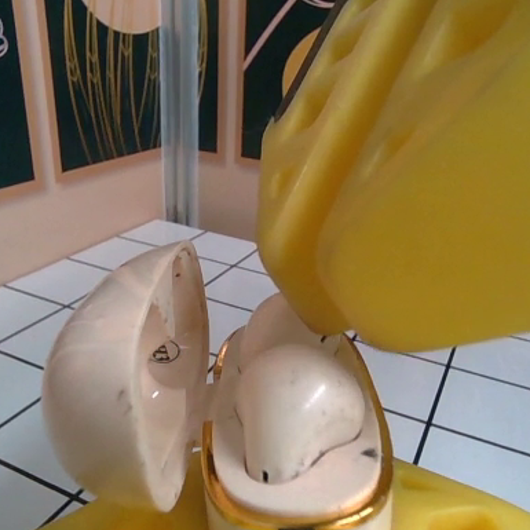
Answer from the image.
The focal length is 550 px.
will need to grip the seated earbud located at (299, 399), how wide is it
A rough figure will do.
15 mm.

